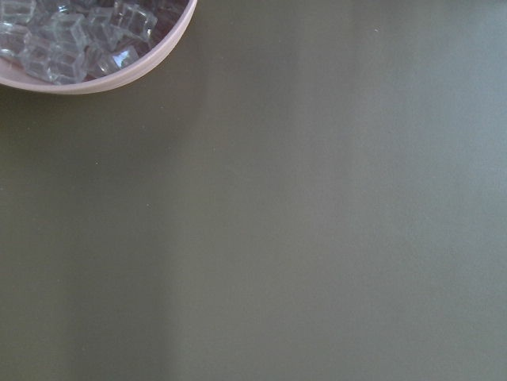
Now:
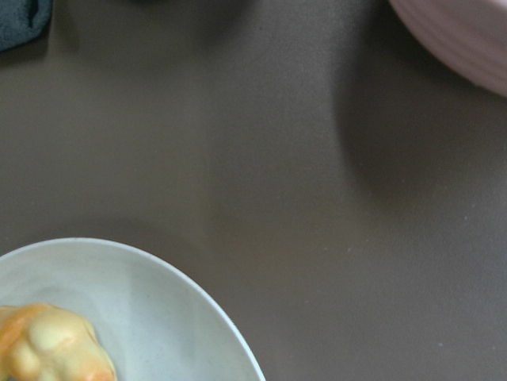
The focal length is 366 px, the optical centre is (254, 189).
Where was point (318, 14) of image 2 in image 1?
out of view
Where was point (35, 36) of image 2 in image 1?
out of view
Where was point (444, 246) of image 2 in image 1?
[18, 138]
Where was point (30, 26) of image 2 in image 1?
out of view
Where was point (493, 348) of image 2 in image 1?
[31, 191]
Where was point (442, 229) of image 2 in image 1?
[19, 129]
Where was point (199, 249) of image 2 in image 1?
out of view
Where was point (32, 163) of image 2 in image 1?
out of view
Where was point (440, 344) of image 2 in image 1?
[5, 187]
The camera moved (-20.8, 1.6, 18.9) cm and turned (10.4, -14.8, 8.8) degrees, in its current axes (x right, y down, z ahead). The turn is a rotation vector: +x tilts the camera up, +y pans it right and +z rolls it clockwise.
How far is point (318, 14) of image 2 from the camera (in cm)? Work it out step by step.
In image 1: out of view, so can't triangulate
Depth by eye ≈ 20.6 cm
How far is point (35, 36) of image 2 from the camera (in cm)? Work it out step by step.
In image 1: out of view, so can't triangulate
Depth by eye ≈ 23.1 cm
